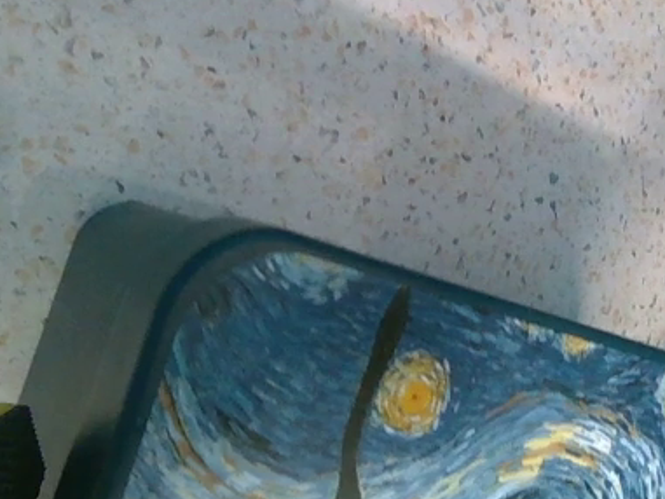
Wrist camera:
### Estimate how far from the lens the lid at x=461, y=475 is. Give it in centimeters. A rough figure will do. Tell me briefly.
11 centimetres.

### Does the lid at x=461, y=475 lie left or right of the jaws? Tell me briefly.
Right, that's it.

